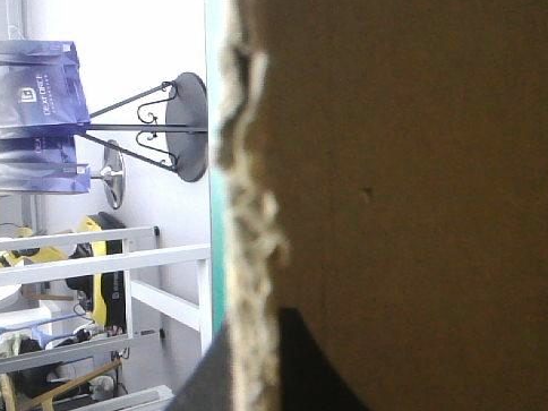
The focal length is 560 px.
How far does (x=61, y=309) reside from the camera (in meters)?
4.163

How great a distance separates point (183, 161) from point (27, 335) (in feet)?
6.919

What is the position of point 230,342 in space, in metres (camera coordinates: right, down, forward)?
(-0.008, 0.024, 0.099)

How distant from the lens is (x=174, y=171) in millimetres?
2890

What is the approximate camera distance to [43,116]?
2521 mm

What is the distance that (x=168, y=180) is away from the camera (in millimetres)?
2981

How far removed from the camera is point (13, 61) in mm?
2504

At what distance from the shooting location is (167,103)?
2902 millimetres

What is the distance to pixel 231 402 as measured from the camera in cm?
8.0

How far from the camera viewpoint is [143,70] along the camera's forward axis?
2.996 meters

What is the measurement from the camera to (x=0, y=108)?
2456 mm

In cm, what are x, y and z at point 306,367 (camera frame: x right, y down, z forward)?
(0.5, 2.6, 9.1)

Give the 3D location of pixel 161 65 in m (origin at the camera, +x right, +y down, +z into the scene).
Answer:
(-0.573, -0.715, 2.840)
